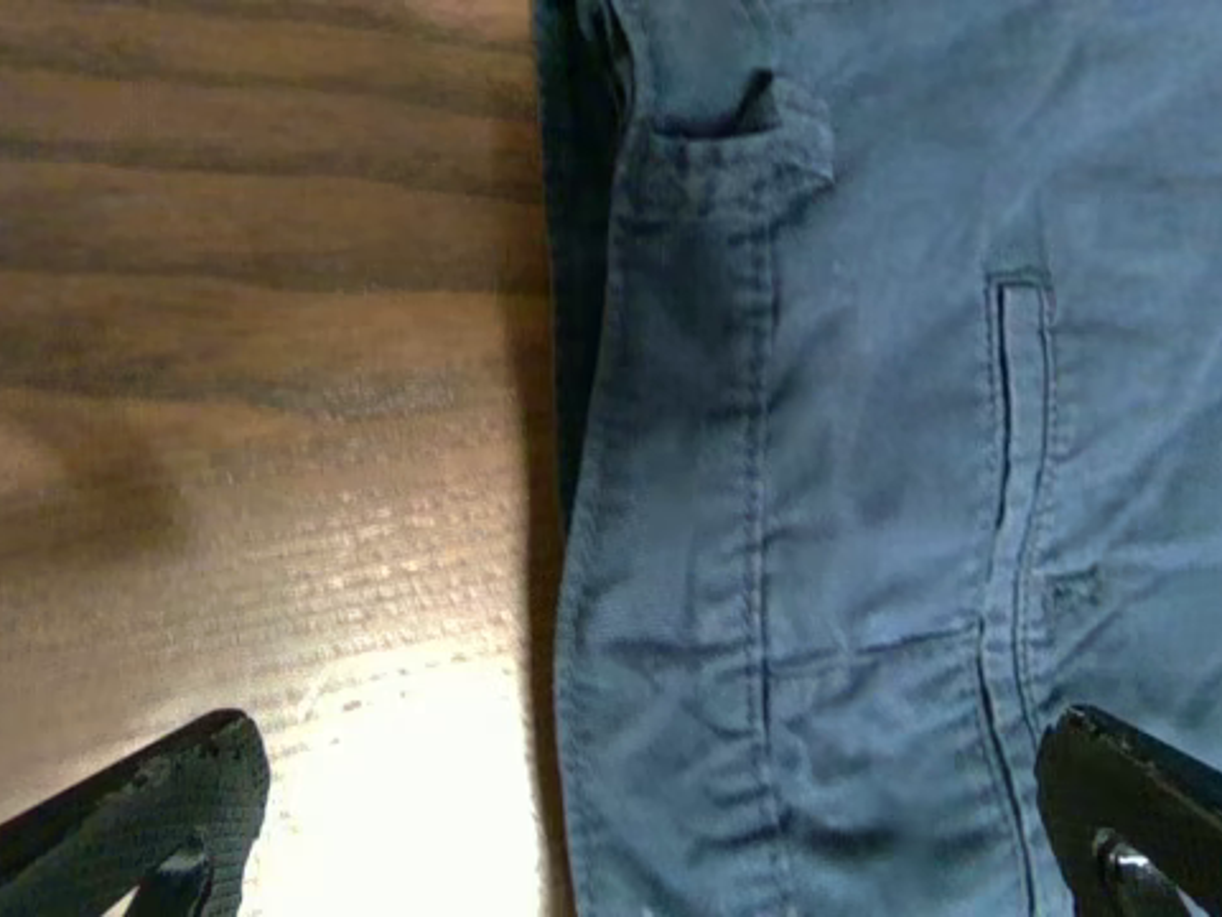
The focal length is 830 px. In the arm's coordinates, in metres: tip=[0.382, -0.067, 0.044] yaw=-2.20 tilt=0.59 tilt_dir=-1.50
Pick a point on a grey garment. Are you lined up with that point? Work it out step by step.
Grey garment: pixel (1009, 258)
Where the gripper would land: (501, 624)
Gap right in the picture: about 0.103 m
Gap up in the picture: about 0.069 m
Picture right, in the arm's axes = (cos(yaw), sin(yaw)) = (cos(-2.20), sin(-2.20)) = (-0.589, -0.808)
Picture up, in the arm's axes = (-sin(yaw), cos(yaw)) = (0.808, -0.589)
Move = gap right * picture right + gap up * picture up = 0.103 * (-0.589, -0.808) + 0.069 * (0.808, -0.589) = (-0.005, -0.124) m
New position = tip + move = (0.382, -0.067) + (-0.005, -0.124) = (0.377, -0.191) m
Length of the move = sqrt((-0.005)^2 + (-0.124)^2) = 0.124 m
Lined up (within 0.02 m)? 0.124 >= 0.02, so no
